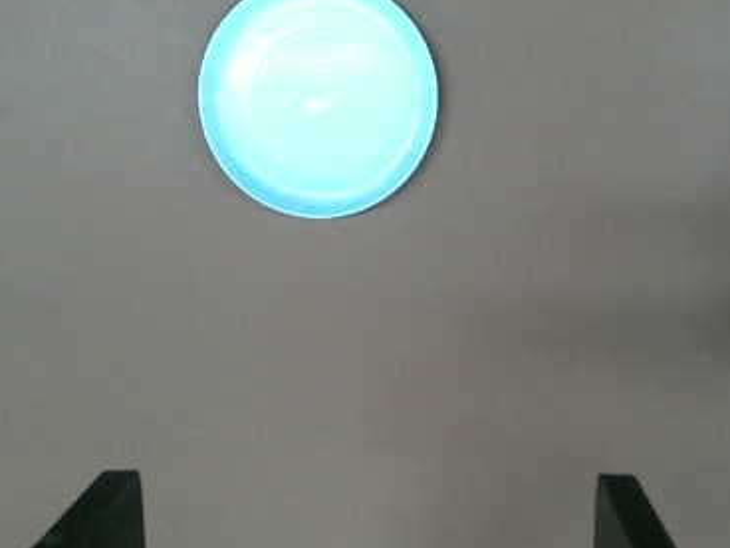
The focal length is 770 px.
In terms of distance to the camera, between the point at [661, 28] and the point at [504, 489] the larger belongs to the point at [504, 489].
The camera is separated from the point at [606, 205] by 59 centimetres.
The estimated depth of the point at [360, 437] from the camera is 66 centimetres.
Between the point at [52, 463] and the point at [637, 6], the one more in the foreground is the point at [637, 6].
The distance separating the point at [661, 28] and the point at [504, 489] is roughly 39 centimetres.
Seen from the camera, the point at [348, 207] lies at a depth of 61 centimetres.
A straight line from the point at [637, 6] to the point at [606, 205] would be 15 centimetres long.
